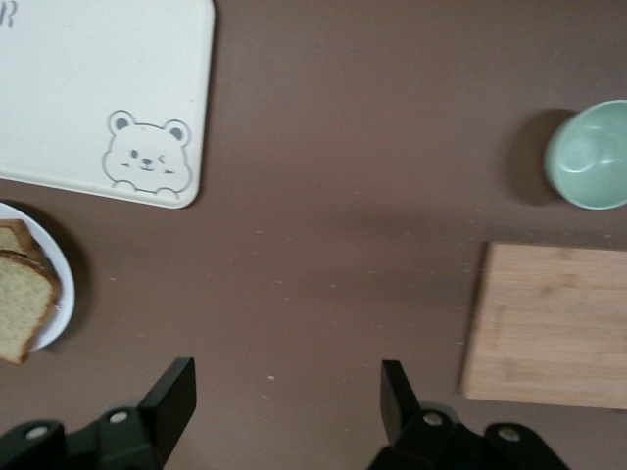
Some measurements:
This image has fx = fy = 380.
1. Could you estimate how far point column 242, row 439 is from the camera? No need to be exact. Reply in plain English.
From the lens, point column 242, row 439 is about 60 centimetres away.
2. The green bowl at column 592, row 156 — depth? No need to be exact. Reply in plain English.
From where the picture was taken, the green bowl at column 592, row 156 is about 46 centimetres away.
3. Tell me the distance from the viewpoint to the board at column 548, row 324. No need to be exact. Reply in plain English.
The distance from the camera to the board at column 548, row 324 comes out to 51 centimetres.
